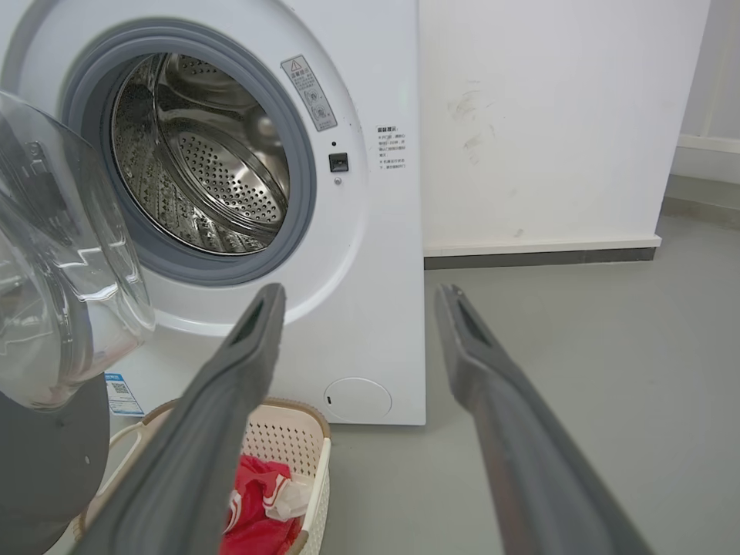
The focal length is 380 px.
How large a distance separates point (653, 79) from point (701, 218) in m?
0.69

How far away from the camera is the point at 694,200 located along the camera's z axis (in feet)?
4.35

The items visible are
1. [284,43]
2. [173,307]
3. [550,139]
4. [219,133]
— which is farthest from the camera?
[550,139]

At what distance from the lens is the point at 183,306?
1.950 ft

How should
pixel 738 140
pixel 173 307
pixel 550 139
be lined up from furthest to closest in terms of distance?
pixel 738 140 → pixel 550 139 → pixel 173 307

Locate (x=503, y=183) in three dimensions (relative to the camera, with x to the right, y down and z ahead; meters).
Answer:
(0.353, -0.249, 1.032)

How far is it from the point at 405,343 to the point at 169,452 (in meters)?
0.52

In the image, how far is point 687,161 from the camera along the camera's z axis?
4.720 ft

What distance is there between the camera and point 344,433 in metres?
0.70

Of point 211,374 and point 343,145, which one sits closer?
point 211,374

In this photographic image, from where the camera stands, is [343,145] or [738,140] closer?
[343,145]

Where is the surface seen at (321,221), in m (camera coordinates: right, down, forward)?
(-0.065, -0.074, 0.504)

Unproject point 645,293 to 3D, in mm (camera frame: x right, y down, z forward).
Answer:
(691, 40, 980)

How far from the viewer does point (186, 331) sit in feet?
1.96

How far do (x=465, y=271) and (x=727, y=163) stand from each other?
110.0 centimetres

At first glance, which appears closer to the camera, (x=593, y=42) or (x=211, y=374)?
(x=211, y=374)

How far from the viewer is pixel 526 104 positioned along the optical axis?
931 millimetres

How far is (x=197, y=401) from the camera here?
75mm

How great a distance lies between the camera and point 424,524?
1.827 feet

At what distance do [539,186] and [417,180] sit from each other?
71.5cm

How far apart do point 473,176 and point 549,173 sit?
0.636 feet

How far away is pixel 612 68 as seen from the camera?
88.2 centimetres

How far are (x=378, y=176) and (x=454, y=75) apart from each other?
62.2 centimetres
